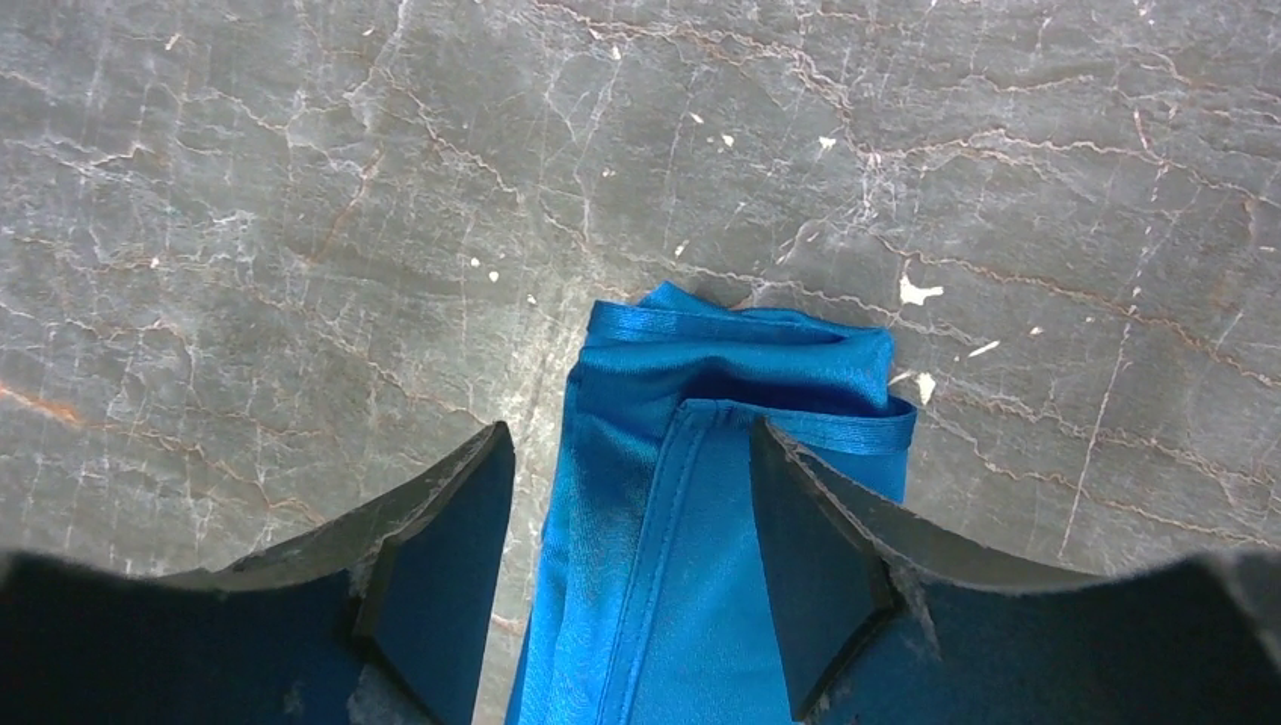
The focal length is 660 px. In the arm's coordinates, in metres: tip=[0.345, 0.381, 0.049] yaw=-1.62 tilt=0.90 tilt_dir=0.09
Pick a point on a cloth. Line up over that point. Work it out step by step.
Cloth: pixel (651, 650)
Spot straight below the gripper: (633, 435)
Error right in the image ≈ 0.003 m
Error up in the image ≈ -0.057 m
Image right, in the arm's axes = (cos(yaw), sin(yaw)) = (cos(-1.62), sin(-1.62)) = (-0.049, -0.999)
Image up, in the arm's axes = (-sin(yaw), cos(yaw)) = (0.999, -0.049)
Move = error right * image right + error up * image up = 0.003 * (-0.049, -0.999) + (-0.057) * (0.999, -0.049) = (-0.057, 0.000) m
New position = tip + move = (0.345, 0.381) + (-0.057, 0.000) = (0.288, 0.381) m
Distance to move = sqrt((-0.057)^2 + 0.000^2) = 0.057 m
Lined up already (within 0.02 m)? 0.057 >= 0.02, so no
